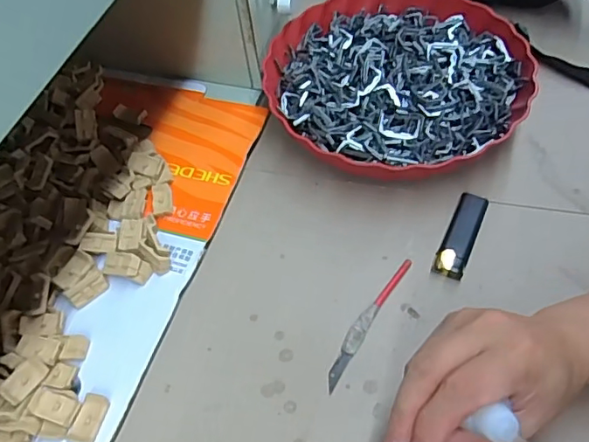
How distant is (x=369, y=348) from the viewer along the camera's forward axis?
39.3cm

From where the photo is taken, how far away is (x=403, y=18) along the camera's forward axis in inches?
22.68

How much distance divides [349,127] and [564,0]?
0.33 metres

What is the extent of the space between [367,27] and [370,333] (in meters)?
0.33

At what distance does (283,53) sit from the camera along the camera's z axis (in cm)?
54.6

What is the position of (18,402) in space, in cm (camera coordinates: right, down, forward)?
(-18.9, 12.4, 36.5)

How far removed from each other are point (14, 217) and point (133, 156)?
0.11 m

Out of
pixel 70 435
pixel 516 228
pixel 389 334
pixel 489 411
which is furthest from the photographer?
pixel 516 228

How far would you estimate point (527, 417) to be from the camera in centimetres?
27.4

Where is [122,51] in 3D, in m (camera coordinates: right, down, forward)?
(-0.185, -0.183, 0.574)

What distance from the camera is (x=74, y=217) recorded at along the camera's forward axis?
0.46m

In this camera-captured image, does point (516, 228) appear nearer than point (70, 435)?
No

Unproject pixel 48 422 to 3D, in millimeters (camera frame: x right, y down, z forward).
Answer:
(-167, 136, 361)

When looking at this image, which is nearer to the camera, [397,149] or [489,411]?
[489,411]

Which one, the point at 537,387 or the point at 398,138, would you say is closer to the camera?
the point at 537,387

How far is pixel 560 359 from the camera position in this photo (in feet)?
0.89

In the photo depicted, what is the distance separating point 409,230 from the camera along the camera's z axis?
17.89 inches

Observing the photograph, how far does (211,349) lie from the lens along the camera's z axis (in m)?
0.41

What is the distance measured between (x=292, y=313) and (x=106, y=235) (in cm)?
16.9

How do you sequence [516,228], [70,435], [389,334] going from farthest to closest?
[516,228] > [389,334] > [70,435]

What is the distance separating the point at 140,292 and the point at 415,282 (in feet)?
0.72

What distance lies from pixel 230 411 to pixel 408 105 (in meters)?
0.32

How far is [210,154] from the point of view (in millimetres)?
496
